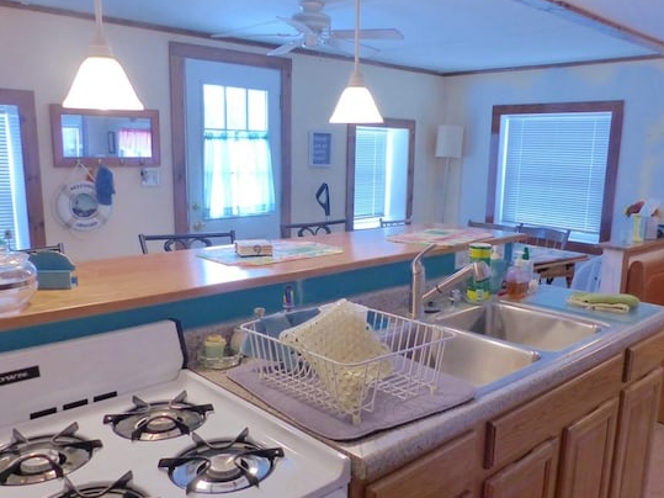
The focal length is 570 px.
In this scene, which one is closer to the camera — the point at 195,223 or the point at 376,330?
the point at 376,330

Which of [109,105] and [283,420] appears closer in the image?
[283,420]

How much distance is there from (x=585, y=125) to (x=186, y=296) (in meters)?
4.50

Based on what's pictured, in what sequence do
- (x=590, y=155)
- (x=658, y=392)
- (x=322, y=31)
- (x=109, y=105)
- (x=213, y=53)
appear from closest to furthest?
(x=109, y=105) < (x=658, y=392) < (x=322, y=31) < (x=213, y=53) < (x=590, y=155)

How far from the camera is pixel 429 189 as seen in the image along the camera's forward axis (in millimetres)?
6022

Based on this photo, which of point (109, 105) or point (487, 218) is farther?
point (487, 218)

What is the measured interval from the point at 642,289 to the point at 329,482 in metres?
2.74

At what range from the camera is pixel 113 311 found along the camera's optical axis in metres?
1.33

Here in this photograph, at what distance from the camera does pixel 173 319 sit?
4.74 feet

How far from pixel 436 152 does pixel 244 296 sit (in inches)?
179

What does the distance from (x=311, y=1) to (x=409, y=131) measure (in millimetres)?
2695

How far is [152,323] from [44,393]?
28 centimetres

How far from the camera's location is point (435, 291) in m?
1.82

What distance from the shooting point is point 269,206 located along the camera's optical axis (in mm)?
4659

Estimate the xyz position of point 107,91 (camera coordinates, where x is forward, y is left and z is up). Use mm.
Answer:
(1523, 588, 412)

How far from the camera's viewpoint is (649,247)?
3.27m

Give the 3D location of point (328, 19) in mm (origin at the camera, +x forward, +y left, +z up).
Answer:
(3106, 19, 1236)

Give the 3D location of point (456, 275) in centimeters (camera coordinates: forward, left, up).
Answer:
(181, -40, -8)

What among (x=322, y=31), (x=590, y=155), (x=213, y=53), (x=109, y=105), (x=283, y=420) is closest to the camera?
(x=283, y=420)

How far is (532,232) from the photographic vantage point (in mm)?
4916

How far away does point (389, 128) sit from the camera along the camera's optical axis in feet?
18.2

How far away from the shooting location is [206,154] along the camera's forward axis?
168 inches

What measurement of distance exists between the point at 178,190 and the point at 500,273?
2.67 meters
